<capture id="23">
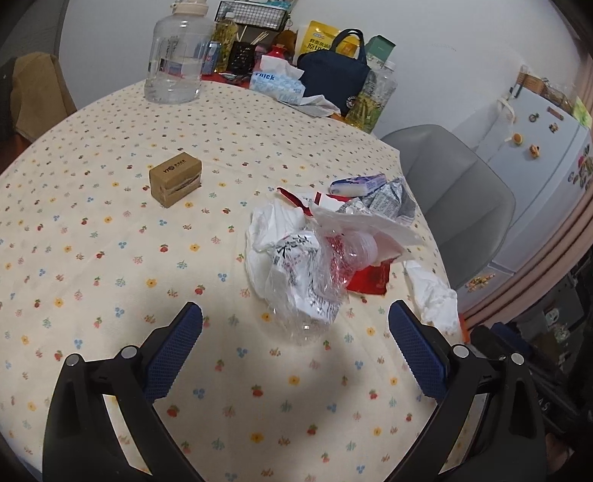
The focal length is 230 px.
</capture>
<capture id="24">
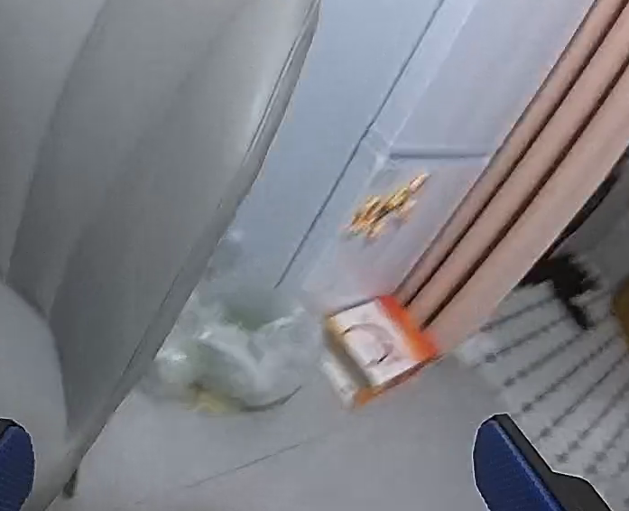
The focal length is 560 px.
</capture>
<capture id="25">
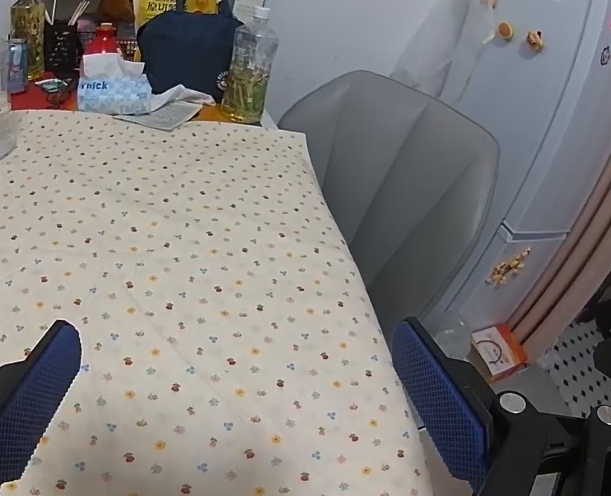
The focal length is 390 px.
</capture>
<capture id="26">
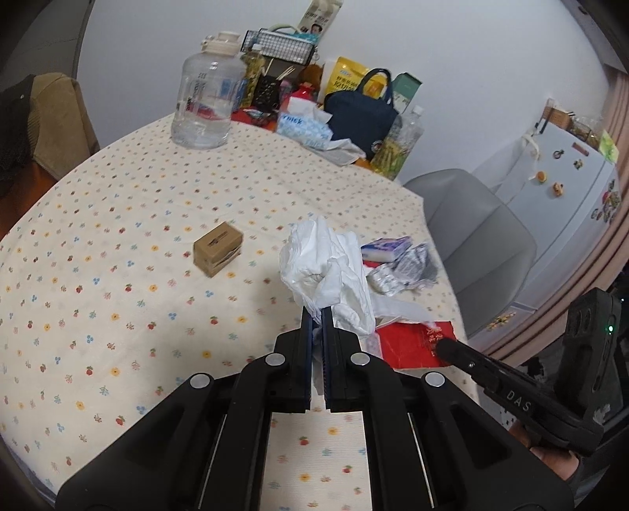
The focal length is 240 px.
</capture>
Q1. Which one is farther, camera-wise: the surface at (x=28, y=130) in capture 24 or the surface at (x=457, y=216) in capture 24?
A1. surface at (x=457, y=216) in capture 24

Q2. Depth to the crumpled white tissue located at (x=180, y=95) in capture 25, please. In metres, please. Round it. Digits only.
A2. 0.71

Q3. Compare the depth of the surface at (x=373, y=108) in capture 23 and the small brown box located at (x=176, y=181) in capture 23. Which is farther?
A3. surface at (x=373, y=108) in capture 23

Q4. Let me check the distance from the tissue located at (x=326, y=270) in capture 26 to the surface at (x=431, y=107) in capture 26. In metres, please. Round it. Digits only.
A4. 1.07

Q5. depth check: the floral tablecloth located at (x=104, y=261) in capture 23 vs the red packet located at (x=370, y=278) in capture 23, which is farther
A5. red packet

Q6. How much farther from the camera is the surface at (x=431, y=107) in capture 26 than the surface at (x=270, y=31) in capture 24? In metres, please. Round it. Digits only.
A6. 0.44

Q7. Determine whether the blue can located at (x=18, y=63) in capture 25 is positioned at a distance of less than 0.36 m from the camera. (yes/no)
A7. no

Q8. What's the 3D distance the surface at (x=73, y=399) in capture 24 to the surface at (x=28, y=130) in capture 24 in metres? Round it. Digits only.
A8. 0.28

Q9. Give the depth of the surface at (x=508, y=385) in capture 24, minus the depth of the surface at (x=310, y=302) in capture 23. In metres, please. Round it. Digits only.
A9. 1.46

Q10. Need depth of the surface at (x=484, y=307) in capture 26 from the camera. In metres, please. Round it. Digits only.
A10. 0.49

